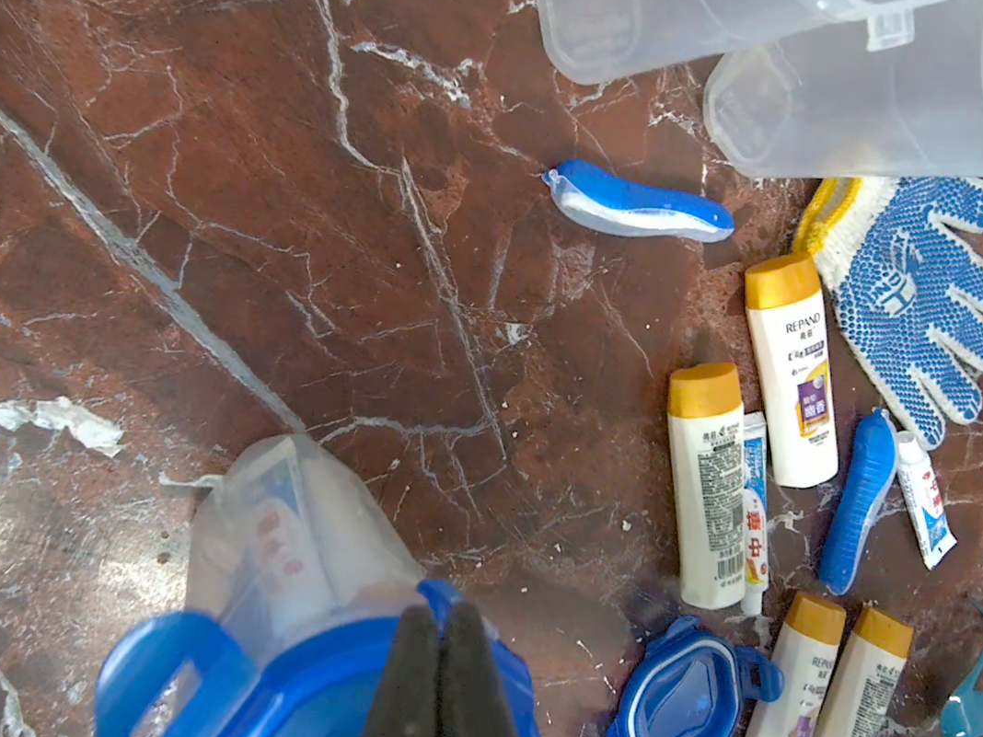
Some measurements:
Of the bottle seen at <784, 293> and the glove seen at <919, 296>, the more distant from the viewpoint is the glove.
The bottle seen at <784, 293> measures 37 millimeters across.
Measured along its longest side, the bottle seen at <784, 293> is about 122 millimeters.
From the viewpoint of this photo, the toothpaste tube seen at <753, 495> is 347 millimeters away.
